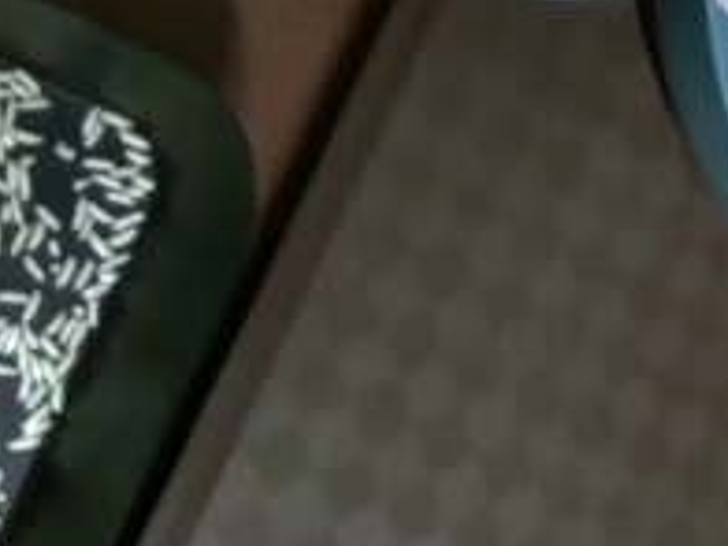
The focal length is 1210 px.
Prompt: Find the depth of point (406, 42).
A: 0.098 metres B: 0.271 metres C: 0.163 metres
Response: B

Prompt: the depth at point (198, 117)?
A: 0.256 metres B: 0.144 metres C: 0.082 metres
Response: A

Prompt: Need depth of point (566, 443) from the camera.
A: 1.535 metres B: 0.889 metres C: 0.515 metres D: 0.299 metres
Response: D

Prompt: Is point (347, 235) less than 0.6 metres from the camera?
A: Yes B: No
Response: A

